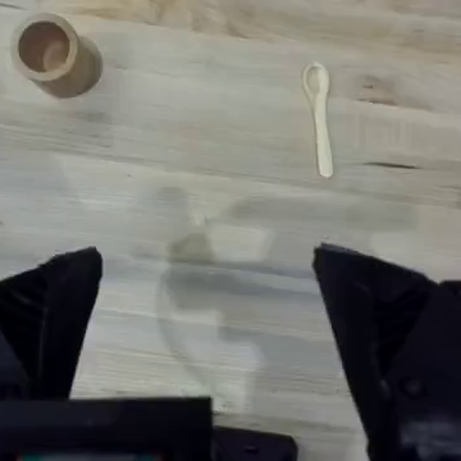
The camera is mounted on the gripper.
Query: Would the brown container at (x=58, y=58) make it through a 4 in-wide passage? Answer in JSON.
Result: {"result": true}
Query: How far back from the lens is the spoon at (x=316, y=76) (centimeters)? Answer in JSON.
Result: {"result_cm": 45.9}
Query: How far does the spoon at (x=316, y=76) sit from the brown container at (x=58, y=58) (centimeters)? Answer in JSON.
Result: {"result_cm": 24.8}
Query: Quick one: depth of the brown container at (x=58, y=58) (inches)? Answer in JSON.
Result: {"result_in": 17.3}
